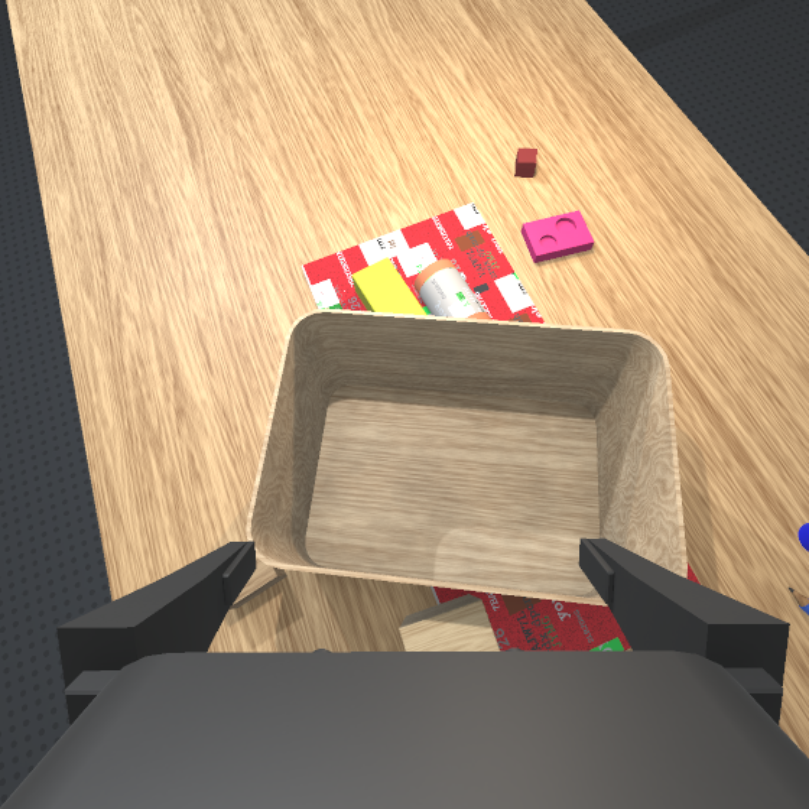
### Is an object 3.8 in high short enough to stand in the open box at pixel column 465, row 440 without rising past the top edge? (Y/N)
Y

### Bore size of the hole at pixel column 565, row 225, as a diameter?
1.1 in

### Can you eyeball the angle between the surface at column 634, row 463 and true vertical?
0 deg

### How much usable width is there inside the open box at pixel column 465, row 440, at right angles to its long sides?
9.0 in

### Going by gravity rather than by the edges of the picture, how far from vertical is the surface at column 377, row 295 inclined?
89 deg

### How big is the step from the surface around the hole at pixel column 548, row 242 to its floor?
0.2 in

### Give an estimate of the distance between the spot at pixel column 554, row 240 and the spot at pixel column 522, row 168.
5.3 in

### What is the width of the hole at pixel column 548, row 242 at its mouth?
1.0 in

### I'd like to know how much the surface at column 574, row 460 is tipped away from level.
0 deg

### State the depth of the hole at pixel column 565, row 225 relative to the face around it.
0.3 in

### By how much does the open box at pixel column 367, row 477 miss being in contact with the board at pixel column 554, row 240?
8.2 in

